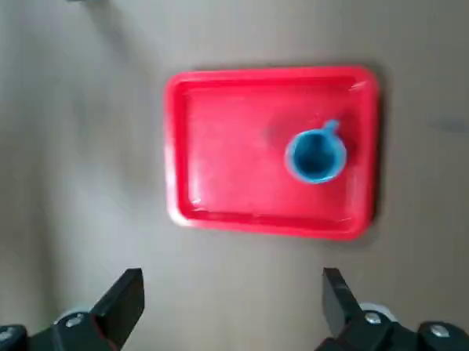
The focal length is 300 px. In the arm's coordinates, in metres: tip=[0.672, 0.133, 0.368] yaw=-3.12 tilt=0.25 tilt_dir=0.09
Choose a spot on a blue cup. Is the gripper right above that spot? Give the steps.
Blue cup: at (316, 153)
Spot straight below the gripper: (296, 176)
Offset right in the image ≈ 0.025 m
Offset up in the image ≈ 0.026 m
Image right, in the arm's axes = (cos(yaw), sin(yaw)) = (cos(-3.12), sin(-3.12)) = (-1.000, -0.022)
Image up, in the arm's axes = (-sin(yaw), cos(yaw)) = (0.022, -1.000)
Move = offset right * image right + offset up * image up = 0.025 * (-1.000, -0.022) + 0.026 * (0.022, -1.000) = (-0.024, -0.027) m
Goal = tip + move = (0.672, 0.133) + (-0.024, -0.027) = (0.648, 0.106) m
Distance to move = sqrt((-0.024)^2 + (-0.027)^2) = 0.036 m
Lined up (within 0.02 m)? 0.036 >= 0.02, so no
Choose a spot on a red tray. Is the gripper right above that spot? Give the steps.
Red tray: at (232, 120)
Spot straight below the gripper: (296, 176)
Offset right in the image ≈ -0.116 m
Offset up in the image ≈ 0.081 m
Image right, in the arm's axes = (cos(yaw), sin(yaw)) = (cos(-3.12), sin(-3.12)) = (-1.000, -0.022)
Image up, in the arm's axes = (-sin(yaw), cos(yaw)) = (0.022, -1.000)
Move = offset right * image right + offset up * image up = -0.116 * (-1.000, -0.022) + 0.081 * (0.022, -1.000) = (0.118, -0.078) m
Goal = tip + move = (0.672, 0.133) + (0.118, -0.078) = (0.790, 0.055) m
Distance to move = sqrt(0.118^2 + (-0.078)^2) = 0.141 m
Lined up (within 0.02 m)? 0.141 >= 0.02, so no
